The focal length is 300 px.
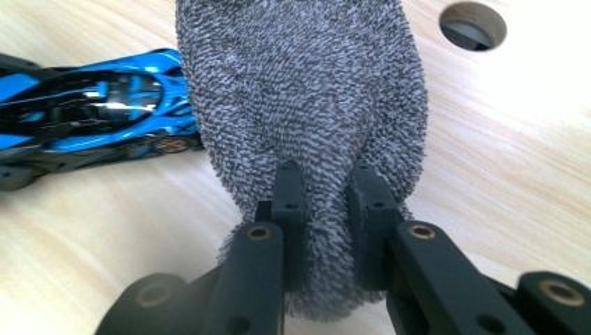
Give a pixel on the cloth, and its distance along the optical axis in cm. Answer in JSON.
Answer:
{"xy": [307, 90], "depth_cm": 10.9}

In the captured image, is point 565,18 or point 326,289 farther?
point 565,18

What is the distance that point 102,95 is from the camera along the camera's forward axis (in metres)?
0.178

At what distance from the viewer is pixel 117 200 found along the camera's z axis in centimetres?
18.7

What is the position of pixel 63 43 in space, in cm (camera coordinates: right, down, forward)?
(-17.9, -9.5, 23.2)

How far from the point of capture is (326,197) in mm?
93

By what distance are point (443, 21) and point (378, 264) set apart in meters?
0.241

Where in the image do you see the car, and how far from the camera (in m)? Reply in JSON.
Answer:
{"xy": [89, 105], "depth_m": 0.174}

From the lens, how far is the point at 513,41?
224 millimetres

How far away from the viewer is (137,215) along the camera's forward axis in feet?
0.600

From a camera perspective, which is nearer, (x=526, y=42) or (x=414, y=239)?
(x=414, y=239)

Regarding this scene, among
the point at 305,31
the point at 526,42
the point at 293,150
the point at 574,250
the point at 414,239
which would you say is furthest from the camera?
the point at 526,42

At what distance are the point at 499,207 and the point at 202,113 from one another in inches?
6.96

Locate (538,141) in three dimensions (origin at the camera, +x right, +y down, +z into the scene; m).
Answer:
(0.158, -0.016, 0.195)

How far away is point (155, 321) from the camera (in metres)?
0.051

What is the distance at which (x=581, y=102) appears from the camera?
0.671ft

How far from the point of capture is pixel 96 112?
17.5 centimetres

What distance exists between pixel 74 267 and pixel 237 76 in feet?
0.497

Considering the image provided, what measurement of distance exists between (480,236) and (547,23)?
180mm
